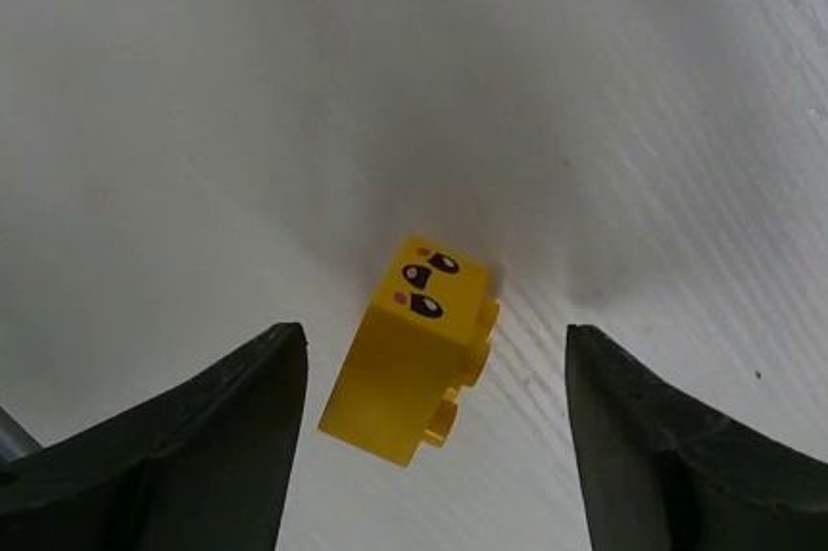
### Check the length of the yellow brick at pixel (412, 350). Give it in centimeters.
4.3 centimeters

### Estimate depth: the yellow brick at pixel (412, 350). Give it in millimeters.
135 millimeters

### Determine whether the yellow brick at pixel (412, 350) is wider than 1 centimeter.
yes

